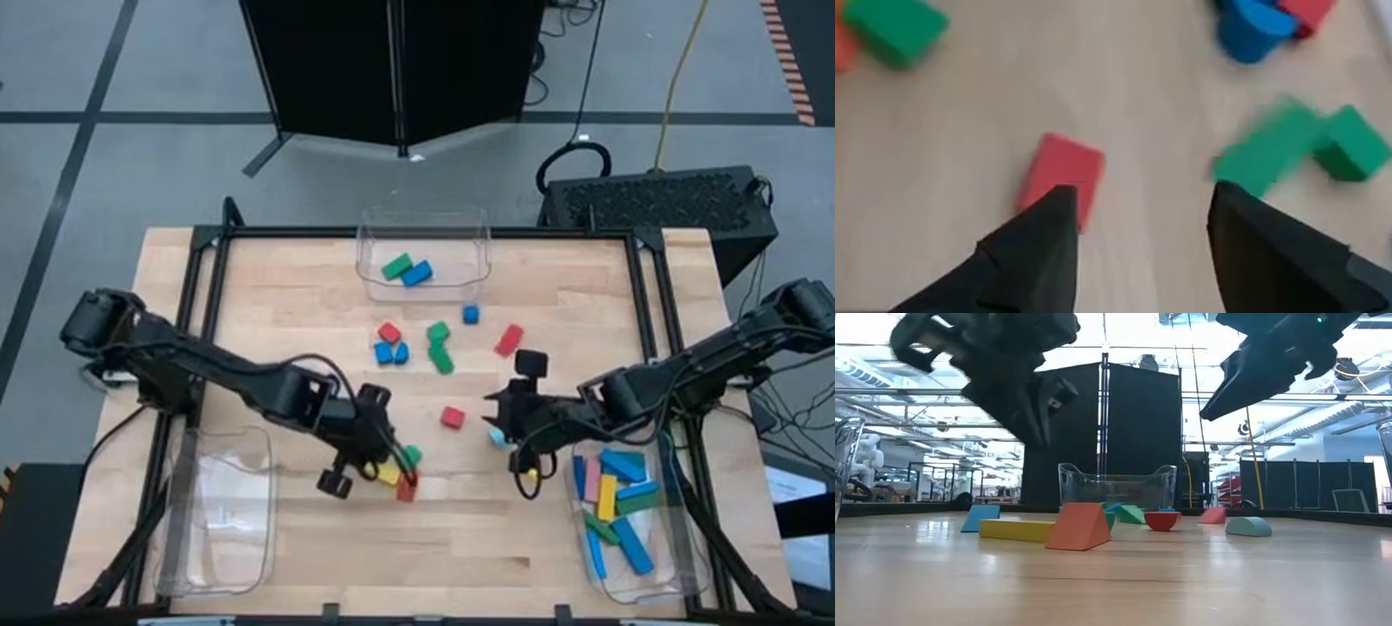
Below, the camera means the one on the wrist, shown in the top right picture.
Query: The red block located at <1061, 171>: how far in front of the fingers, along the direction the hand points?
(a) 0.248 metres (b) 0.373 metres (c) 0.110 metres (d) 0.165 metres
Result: c
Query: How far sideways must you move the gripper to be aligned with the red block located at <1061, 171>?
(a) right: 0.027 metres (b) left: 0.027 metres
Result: b
